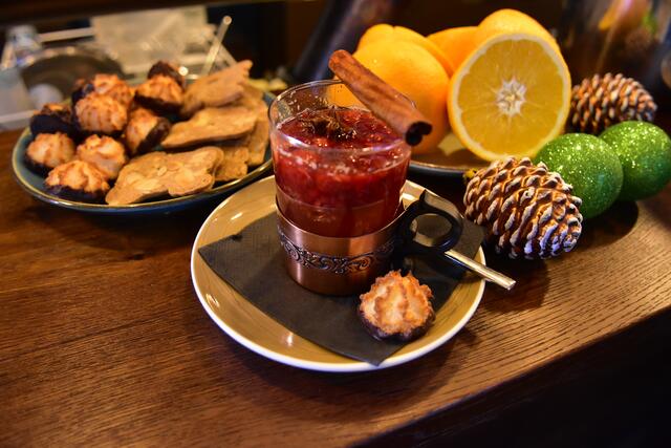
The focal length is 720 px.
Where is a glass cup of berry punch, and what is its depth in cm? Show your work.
Position in the image: (334, 186)
Edges: (324, 81), (347, 293)
Size in pixels = sqrt((347 - 324)**2 + (293 - 81)**2) = 213 px
Physical size ~ 11.1 cm
Distance from the camera = focal length * physical size / size in pixels = 720 * 11.1 / 213 = 37.5 cm
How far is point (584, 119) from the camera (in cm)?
51.0
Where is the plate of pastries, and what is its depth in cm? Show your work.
Position in the image: (146, 141)
Edges: (12, 164), (267, 122)
Size in pixels = sqrt((267 - 12)**2 + (164 - 122)**2) = 258 px
Physical size ~ 17.4 cm
Distance from the camera = focal length * physical size / size in pixels = 720 * 17.4 / 258 = 48.6 cm
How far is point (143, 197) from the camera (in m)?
0.441
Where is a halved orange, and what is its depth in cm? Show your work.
Position in the image: (510, 97)
Edges: (469, 149), (550, 42)
Size in pixels = sqrt((550 - 469)**2 + (149 - 42)**2) = 134 px
Physical size ~ 9.0 cm
Distance from the camera = focal length * physical size / size in pixels = 720 * 9.0 / 134 = 48.4 cm
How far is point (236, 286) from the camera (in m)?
0.389
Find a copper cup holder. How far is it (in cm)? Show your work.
Position in the image: (365, 249)
Edges: (287, 268), (459, 224)
Size in pixels = sqrt((459 - 287)**2 + (268 - 224)**2) = 178 px
Physical size ~ 9.6 cm
Distance from the camera = focal length * physical size / size in pixels = 720 * 9.6 / 178 = 38.8 cm
